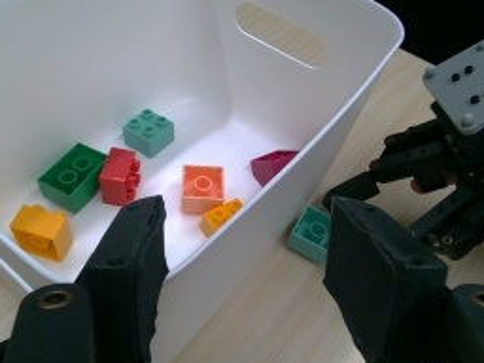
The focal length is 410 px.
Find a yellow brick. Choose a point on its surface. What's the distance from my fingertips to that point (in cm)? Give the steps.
Where the fingertips would meet: pixel (248, 237), depth ≈ 11.4 cm
Yellow brick: pixel (42, 231), depth ≈ 26.5 cm
Forward = object depth - fingertip depth = 26.5 - 11.4 = 15.1 cm
Right of the fingertips ≈ -12.0 cm
Down from the fingertips ≈ 0.6 cm
Distance = √(forward² + right² + down²) = √(15.1² + (-12.0)² + 0.6²) = 19.3 cm
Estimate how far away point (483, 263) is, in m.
0.33
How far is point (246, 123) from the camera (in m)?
0.38
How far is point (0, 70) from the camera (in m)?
0.24
